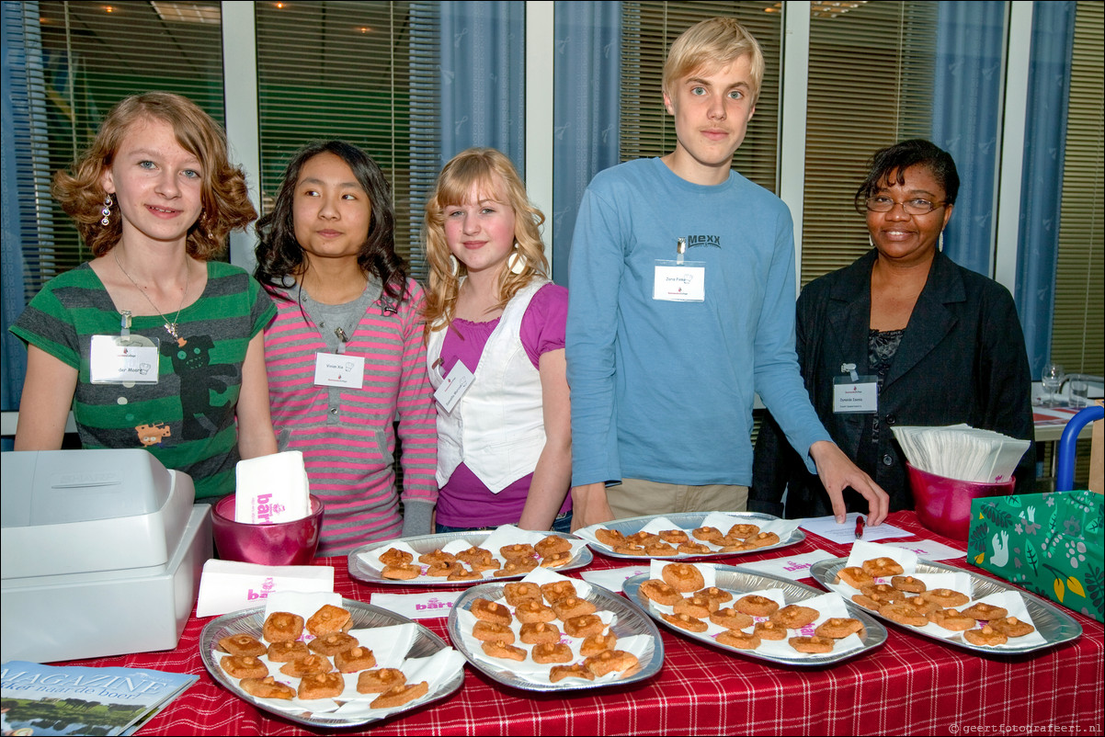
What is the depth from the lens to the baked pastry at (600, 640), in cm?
104.9
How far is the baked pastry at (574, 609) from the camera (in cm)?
115.4
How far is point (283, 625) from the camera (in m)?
1.095
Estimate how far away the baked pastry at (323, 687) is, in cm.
95.5
